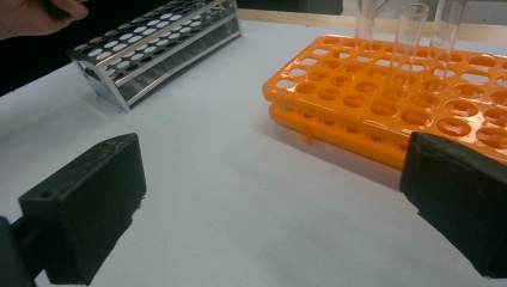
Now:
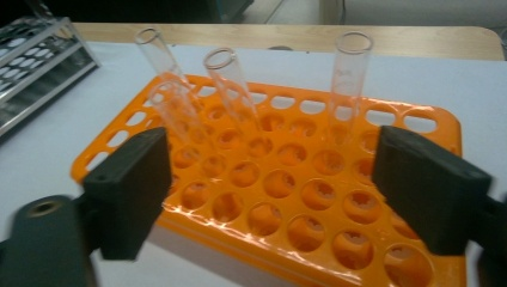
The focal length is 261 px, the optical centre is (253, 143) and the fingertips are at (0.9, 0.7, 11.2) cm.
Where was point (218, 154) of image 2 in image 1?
[397, 88]
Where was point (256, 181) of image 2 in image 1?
[437, 104]
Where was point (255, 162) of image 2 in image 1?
[432, 94]
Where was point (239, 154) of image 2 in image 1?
[417, 89]
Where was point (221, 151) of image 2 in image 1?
[398, 86]
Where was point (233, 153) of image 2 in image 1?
[410, 88]
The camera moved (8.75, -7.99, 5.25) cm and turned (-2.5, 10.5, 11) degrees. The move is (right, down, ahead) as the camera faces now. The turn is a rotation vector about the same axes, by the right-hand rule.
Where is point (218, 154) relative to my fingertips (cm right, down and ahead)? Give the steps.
Same point in image 1: (397, 88)
Lens distortion: small
Without the rotation = (397, 88) rotated by (2.5, -10.5, -11) degrees = (328, 60)
Parallax in x = 328 - 218 = 110 px
Pixels from centre = 328 - 253 = 75 px
Depth = (focal length * move right - pixels from centre * move ahead) / parallax = (261 * 8.75 - 75 * 5.25) / 110 = (2283.75 - 393.75) / 110 = 1890 / 110 = 17.2 cm
Right of the camera = (x - centre x) * depth / focal length = (218 - 253) * 17.2 / 261 = -2.3 cm
Down from the camera = (y - centre y) * depth / focal length = (154 - 143) * 17.2 / 261 = 0.7 cm
From the fingertips = (right, down, depth) - fingertips = (-2.3, 0.7, 17.2) - (0.9, 0.7, 11.2) = (-3.2, 0.0, 6.0) cm
Is that point where the fingertips would close? no
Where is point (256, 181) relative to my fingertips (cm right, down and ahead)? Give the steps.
Same point in image 1: (437, 104)
Lens distortion: small
Without the rotation = (437, 104) rotated by (2.5, -10.5, -11) degrees = (364, 70)
Parallax in y = 70 - 181 = -111 px
Pixels from centre = 70 - 143 = -73 px
Depth = (focal length * move down - pixels from centre * move ahead) / parallax = (261 * (-7.99) - (-73) * 5.25) / (-111) = (-2085.39 - (-383.25)) / (-111) = -1702.14 / (-111) = 15.3 cm
Right of the camera = (x - centre x) * depth / focal length = (256 - 253) * 15.3 / 261 = 0.2 cm
Down from the camera = (y - centre y) * depth / focal length = (181 - 143) * 15.3 / 261 = 2.2 cm
From the fingertips = (right, down, depth) - fingertips = (0.2, 2.2, 15.3) - (0.9, 0.7, 11.2) = (-0.7, 1.5, 4.1) cm
Is that point where the fingertips would close? no
